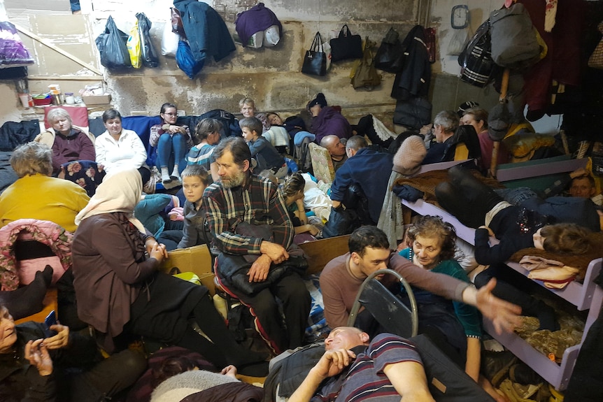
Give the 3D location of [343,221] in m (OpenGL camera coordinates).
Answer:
(0.37, -0.18, -3.70)

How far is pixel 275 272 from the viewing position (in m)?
2.55

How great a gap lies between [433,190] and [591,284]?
1363 mm

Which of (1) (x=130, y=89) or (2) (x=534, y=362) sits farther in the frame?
(1) (x=130, y=89)

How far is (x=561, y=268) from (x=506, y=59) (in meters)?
1.64

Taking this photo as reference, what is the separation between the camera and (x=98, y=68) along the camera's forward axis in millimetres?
5637

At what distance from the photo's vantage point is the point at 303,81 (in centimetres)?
670

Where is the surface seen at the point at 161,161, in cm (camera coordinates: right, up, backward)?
(-178, 51, -536)

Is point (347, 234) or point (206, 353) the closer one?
point (206, 353)

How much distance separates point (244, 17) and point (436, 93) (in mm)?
3205

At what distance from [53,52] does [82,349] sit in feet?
15.1

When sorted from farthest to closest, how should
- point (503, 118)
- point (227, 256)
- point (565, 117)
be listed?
point (565, 117) > point (503, 118) > point (227, 256)

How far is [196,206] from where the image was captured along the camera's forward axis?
322 cm

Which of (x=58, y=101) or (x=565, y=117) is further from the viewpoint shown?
(x=58, y=101)

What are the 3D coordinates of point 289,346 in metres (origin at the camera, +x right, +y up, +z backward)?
(-0.08, -0.90, -2.63)

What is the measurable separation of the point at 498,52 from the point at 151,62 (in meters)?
4.38

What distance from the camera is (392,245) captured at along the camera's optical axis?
3.62 metres

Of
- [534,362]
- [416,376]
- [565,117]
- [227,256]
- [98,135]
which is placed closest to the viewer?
[416,376]

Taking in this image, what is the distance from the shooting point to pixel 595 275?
1.99m

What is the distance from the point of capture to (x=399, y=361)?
1.39m

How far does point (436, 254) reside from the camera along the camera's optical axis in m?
2.38

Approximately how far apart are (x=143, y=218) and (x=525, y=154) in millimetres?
3426

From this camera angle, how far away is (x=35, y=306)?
233 centimetres
